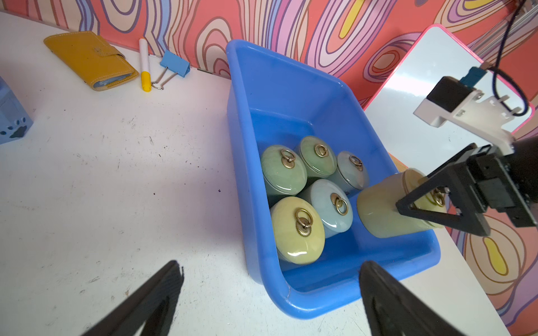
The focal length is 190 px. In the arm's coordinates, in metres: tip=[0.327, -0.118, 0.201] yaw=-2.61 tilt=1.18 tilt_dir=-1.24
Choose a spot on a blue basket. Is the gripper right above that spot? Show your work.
Blue basket: pixel (288, 102)
Where the gripper would land: (202, 302)
Gap right in the image ~ 0.114 m
Gap up in the image ~ 0.377 m
Image right, in the arm's axes = (cos(yaw), sin(yaw)) = (cos(-2.61), sin(-2.61)) = (-0.862, -0.507)
Image up, in the arm's axes = (-sin(yaw), cos(yaw)) = (0.507, -0.862)
Move = gap right * image right + gap up * image up = 0.114 * (-0.862, -0.507) + 0.377 * (0.507, -0.862) = (0.093, -0.383) m
Target = tip + move = (0.327, -0.118) + (0.093, -0.383) = (0.420, -0.501) m
Distance to move = sqrt(0.093**2 + (-0.383)**2) = 0.394 m
Lined up (within 0.02 m)? 0.394 >= 0.02, so no
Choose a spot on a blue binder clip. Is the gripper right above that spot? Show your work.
Blue binder clip: pixel (172, 62)
Where the gripper would land: (202, 302)
Gap right in the image ~ -0.148 m
Gap up in the image ~ 0.384 m
Image right, in the arm's axes = (cos(yaw), sin(yaw)) = (cos(-2.61), sin(-2.61)) = (-0.862, -0.507)
Image up, in the arm's axes = (-sin(yaw), cos(yaw)) = (0.507, -0.862)
Move = gap right * image right + gap up * image up = -0.148 * (-0.862, -0.507) + 0.384 * (0.507, -0.862) = (0.322, -0.256) m
Target = tip + move = (0.327, -0.118) + (0.322, -0.256) = (0.649, -0.374) m
Distance to move = sqrt(0.322**2 + (-0.256)**2) = 0.411 m
Lined up (within 0.02 m)? 0.411 >= 0.02, so no
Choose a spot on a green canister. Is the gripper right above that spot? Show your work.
Green canister: pixel (282, 165)
Where the gripper would land: (202, 302)
Gap right in the image ~ 0.062 m
Gap up in the image ~ 0.148 m
Image right, in the arm's axes = (cos(yaw), sin(yaw)) = (cos(-2.61), sin(-2.61)) = (-0.862, -0.507)
Image up, in the arm's axes = (-sin(yaw), cos(yaw)) = (0.507, -0.862)
Move = gap right * image right + gap up * image up = 0.062 * (-0.862, -0.507) + 0.148 * (0.507, -0.862) = (0.022, -0.159) m
Target = tip + move = (0.327, -0.118) + (0.022, -0.159) = (0.349, -0.277) m
Distance to move = sqrt(0.022**2 + (-0.159)**2) = 0.161 m
Lined up (within 0.02 m)? 0.161 >= 0.02, so no
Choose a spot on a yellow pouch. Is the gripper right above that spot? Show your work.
Yellow pouch: pixel (98, 62)
Where the gripper would land: (202, 302)
Gap right in the image ~ -0.236 m
Gap up in the image ~ 0.295 m
Image right, in the arm's axes = (cos(yaw), sin(yaw)) = (cos(-2.61), sin(-2.61)) = (-0.862, -0.507)
Image up, in the arm's axes = (-sin(yaw), cos(yaw)) = (0.507, -0.862)
Move = gap right * image right + gap up * image up = -0.236 * (-0.862, -0.507) + 0.295 * (0.507, -0.862) = (0.353, -0.135) m
Target = tip + move = (0.327, -0.118) + (0.353, -0.135) = (0.680, -0.253) m
Distance to move = sqrt(0.353**2 + (-0.135)**2) = 0.378 m
Lined up (within 0.02 m)? 0.378 >= 0.02, so no
